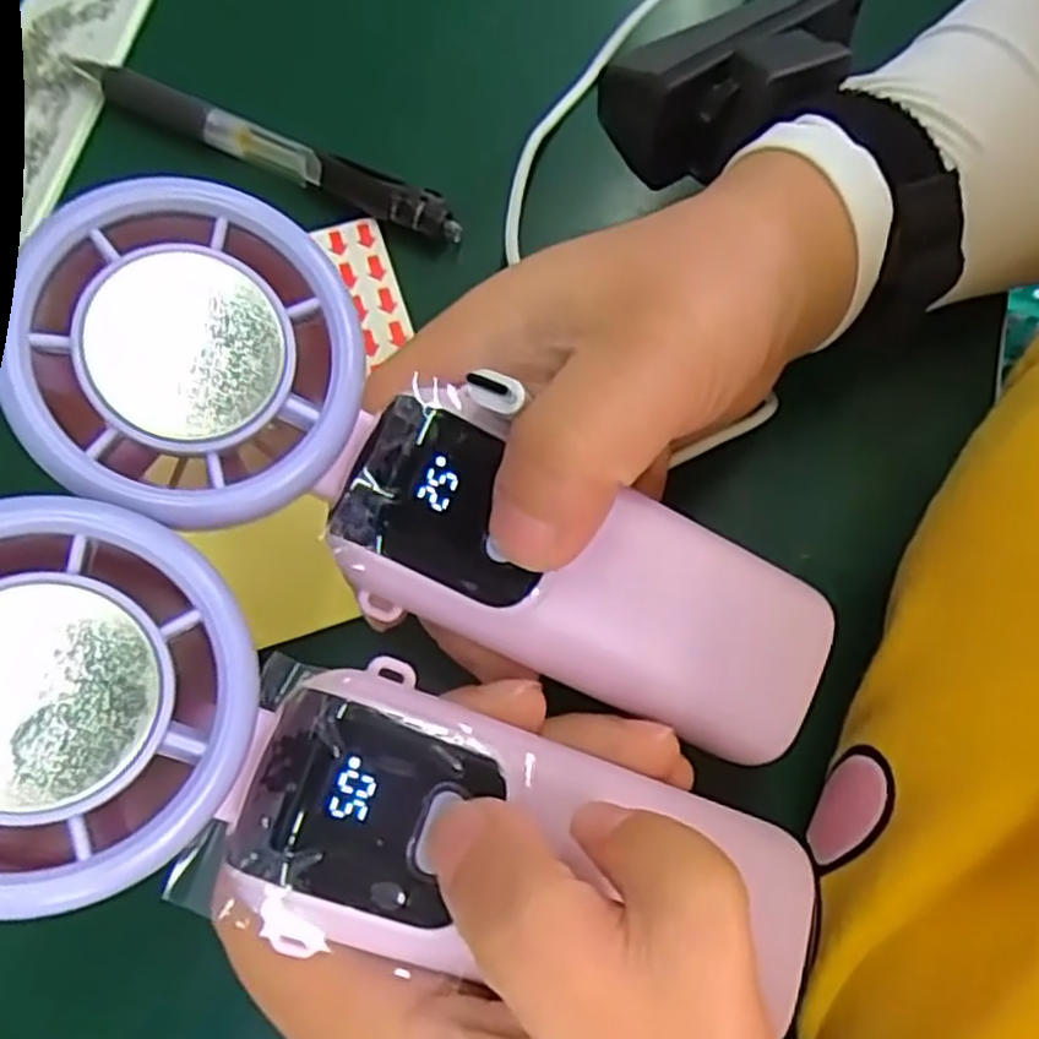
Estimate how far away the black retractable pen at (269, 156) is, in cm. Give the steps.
Edges: (81, 72), (461, 228)
Physical span across the line of sight: about 13.0 cm
Span in the image = sqrt((461 - 81)^2 + (228 - 72)^2) = 411 px
Focal length: about 850 px
Depth = focal length * physical span / span in the image = 850 * 13.0 / 411 = 26.9 cm
